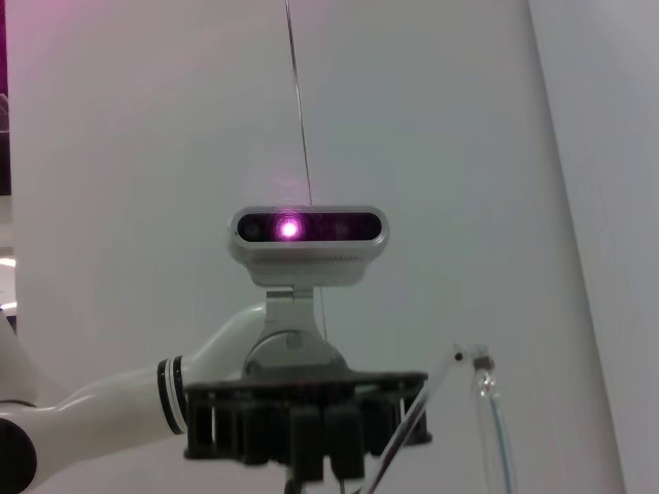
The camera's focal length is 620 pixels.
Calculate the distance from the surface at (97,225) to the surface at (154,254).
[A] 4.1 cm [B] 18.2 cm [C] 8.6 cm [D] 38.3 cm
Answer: [C]
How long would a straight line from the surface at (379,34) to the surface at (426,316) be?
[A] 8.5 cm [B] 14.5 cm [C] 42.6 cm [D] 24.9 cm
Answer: [C]
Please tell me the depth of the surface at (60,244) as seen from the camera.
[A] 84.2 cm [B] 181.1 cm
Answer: [A]
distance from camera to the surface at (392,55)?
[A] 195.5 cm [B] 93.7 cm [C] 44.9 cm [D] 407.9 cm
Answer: [B]
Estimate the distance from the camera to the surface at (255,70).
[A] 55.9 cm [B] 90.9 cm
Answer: [B]
